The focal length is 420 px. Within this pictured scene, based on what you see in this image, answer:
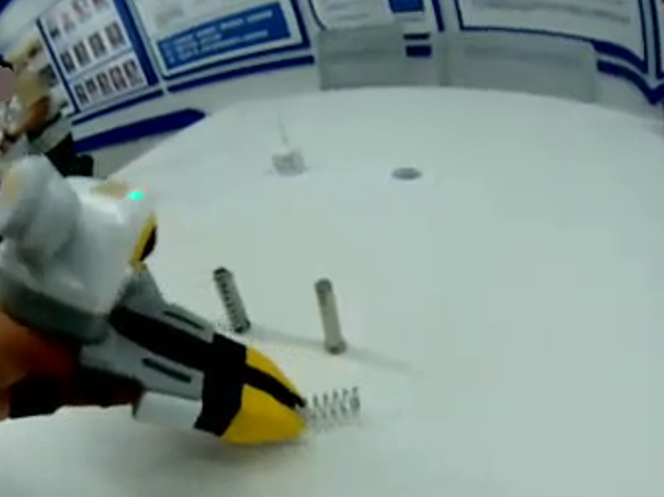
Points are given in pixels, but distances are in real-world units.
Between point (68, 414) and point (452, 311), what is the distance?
0.322 meters

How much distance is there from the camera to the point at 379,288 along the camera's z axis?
1.142 feet

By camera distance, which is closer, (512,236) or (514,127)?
(512,236)

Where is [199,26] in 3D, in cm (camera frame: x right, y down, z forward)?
(-73.6, -146.6, 230.7)

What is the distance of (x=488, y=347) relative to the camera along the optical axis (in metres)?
0.275

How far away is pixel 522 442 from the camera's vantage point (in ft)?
0.682

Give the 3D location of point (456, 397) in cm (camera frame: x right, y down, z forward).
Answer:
(8.2, 8.8, 24.4)

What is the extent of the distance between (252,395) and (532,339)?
0.202m

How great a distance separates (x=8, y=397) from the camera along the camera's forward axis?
156 mm

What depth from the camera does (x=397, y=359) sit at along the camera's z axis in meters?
0.277

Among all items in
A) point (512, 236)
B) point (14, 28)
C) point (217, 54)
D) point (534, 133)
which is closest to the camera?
point (512, 236)

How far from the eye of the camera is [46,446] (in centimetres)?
24.0

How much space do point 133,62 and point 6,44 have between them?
72.60 inches

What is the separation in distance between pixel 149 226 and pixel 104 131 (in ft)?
12.035

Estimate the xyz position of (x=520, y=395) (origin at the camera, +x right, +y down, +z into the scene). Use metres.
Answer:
(0.125, 0.085, 0.237)

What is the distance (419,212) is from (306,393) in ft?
0.835

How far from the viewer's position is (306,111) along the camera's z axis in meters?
0.935

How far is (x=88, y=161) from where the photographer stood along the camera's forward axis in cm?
57.0

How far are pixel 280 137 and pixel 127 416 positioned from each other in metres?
0.628

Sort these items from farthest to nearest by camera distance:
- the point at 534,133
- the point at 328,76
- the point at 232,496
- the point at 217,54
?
the point at 217,54 → the point at 328,76 → the point at 534,133 → the point at 232,496

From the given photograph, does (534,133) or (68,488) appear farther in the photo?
(534,133)

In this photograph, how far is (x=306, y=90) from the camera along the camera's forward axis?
7.769ft

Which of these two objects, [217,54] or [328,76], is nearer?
[328,76]
